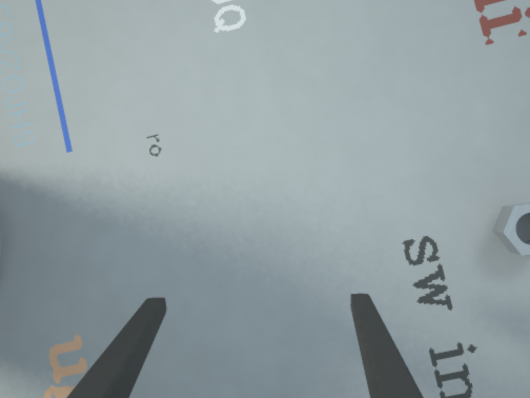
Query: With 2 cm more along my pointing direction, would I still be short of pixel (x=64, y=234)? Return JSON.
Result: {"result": true}
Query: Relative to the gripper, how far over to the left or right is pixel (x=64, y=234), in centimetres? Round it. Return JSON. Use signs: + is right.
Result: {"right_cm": -8}
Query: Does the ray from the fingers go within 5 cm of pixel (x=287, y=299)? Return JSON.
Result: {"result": true}
